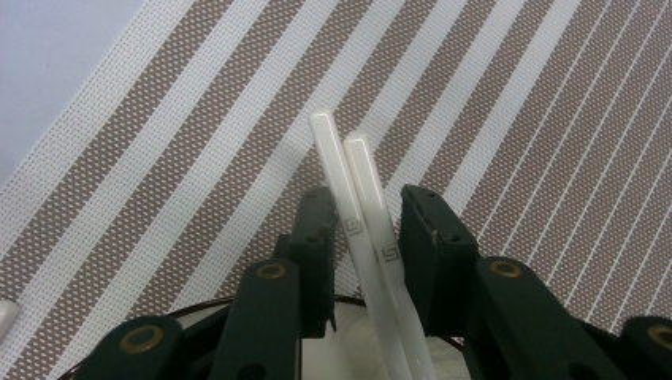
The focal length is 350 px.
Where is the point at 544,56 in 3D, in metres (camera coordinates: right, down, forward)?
(0.095, -0.061, 0.155)

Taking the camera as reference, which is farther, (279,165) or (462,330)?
(279,165)

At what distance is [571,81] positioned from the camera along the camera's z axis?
157 mm

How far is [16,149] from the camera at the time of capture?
122mm

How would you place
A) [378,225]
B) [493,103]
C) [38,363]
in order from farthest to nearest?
[493,103], [38,363], [378,225]

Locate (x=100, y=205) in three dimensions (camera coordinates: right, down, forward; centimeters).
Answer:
(-8.6, 0.5, 12.6)

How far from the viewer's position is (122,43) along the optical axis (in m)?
0.129

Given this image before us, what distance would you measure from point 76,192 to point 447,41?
0.159 m

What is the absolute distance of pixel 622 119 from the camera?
0.526 feet

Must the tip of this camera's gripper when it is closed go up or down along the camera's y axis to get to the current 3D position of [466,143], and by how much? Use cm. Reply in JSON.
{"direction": "up", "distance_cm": 2.7}

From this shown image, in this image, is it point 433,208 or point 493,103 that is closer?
point 433,208

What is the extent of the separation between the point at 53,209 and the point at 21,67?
0.174ft

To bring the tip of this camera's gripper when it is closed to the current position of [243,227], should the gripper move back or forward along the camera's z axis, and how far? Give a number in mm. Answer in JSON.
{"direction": "forward", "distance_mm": 20}

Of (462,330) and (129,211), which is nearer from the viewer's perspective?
(462,330)

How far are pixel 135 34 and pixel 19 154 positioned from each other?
60 mm

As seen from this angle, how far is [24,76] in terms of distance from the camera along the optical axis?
4.89 inches

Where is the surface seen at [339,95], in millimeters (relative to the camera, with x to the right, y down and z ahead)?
(2, -39, 141)

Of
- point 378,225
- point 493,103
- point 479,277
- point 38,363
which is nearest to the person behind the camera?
point 479,277

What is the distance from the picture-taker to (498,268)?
69 millimetres

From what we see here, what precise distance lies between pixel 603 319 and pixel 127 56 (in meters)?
0.229

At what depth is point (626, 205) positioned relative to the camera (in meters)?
0.159

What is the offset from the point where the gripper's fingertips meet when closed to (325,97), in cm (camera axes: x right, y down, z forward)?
(-1.3, -4.4, 2.7)

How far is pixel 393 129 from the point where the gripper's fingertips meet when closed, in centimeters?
4.7

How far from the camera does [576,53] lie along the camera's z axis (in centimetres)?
15.8

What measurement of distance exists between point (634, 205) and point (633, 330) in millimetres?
138

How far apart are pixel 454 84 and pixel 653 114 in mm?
102

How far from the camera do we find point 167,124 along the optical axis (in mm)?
130
